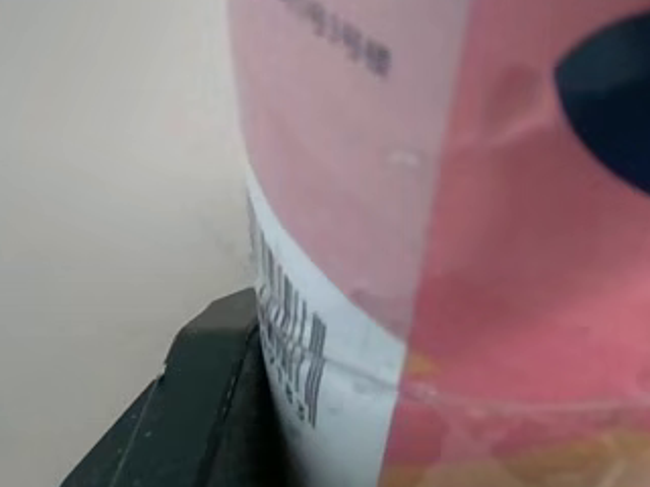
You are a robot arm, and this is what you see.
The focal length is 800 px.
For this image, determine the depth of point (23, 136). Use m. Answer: 0.135
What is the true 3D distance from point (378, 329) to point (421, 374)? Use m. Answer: 0.004
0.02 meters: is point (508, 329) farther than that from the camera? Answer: yes
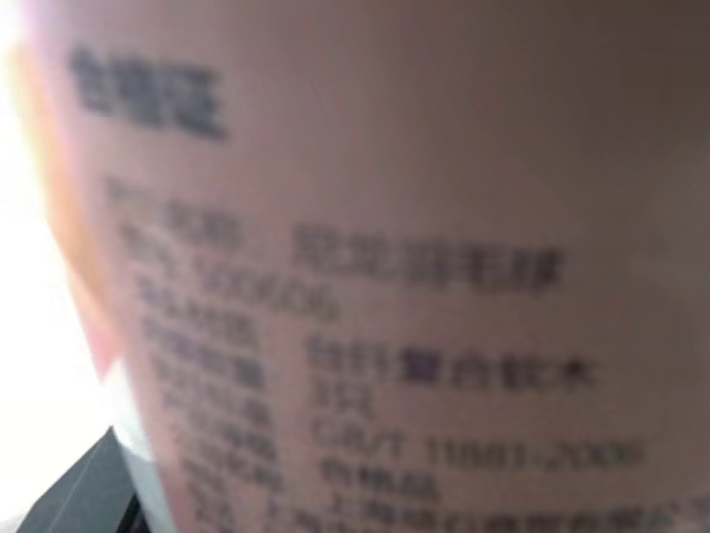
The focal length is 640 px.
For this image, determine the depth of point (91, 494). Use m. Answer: 0.066
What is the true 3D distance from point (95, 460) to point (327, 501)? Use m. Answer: 0.031
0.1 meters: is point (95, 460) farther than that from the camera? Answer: no
